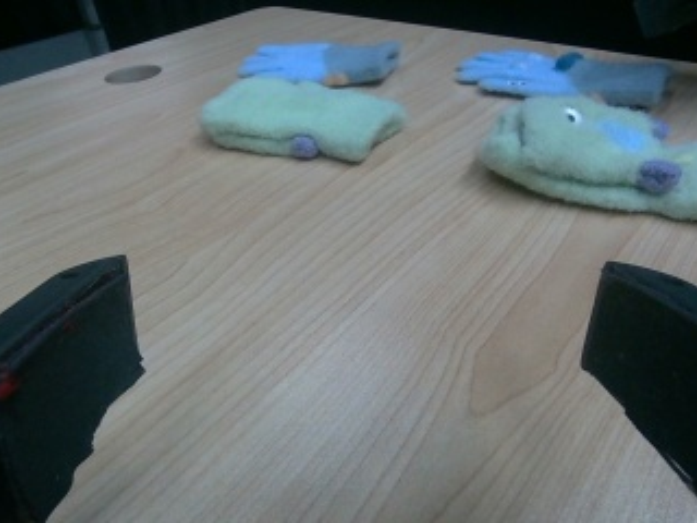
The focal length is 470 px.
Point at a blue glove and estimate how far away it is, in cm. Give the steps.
Position in the image: (519, 73)
Edges: (461, 65), (665, 85)
Size in the image = √((665 - 461)² + (85 - 65)²) = 205 px
Physical size ≈ 13.1 cm
Depth = focal length × physical size / size in the image = 470 × 13.1 / 205 = 30.0 cm
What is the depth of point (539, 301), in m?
0.174
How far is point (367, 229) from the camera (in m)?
0.215
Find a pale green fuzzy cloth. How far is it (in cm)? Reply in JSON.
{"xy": [576, 147], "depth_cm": 21.1}
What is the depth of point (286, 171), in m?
0.262
